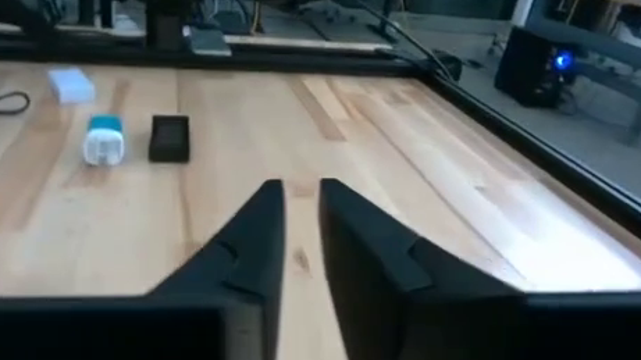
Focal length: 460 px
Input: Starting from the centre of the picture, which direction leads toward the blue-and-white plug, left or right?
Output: Left.
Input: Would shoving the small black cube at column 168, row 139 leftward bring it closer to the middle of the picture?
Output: No.
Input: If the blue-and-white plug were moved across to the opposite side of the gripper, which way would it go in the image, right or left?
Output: Right.
